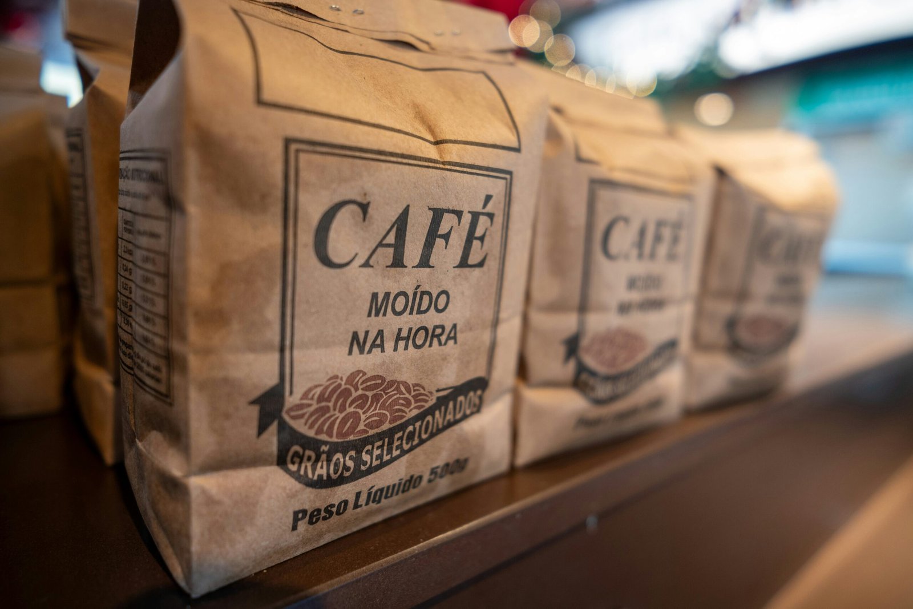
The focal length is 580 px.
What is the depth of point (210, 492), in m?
0.189
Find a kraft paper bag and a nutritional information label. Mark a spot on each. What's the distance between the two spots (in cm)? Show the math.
Kraft paper bag: pixel (607, 273), depth ≈ 30.3 cm
Nutritional information label: pixel (144, 271), depth ≈ 19.6 cm
Difference in the image plane ≈ 18.3 cm
Depth difference = 30.3 − 19.6 = 10.7 cm
Total distance = √(difference in the image plane² + depth difference²) = √(18.3² + 10.7²) = 21.2 cm
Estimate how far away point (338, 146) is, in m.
0.192
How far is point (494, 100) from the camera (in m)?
0.248
